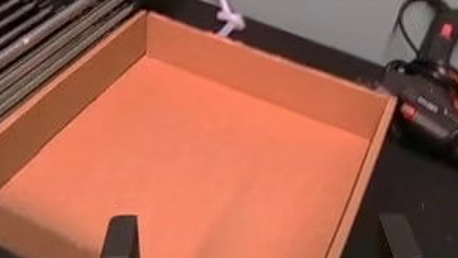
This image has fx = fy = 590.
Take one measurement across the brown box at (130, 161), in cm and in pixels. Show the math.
Actual span ~ 19.9 cm
Edges: (10, 116), (344, 242)
Span in pixels = sqrt((344 - 10)**2 + (242 - 116)**2) = 357 px
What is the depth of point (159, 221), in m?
0.339
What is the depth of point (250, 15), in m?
0.550
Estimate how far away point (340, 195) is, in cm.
37.2
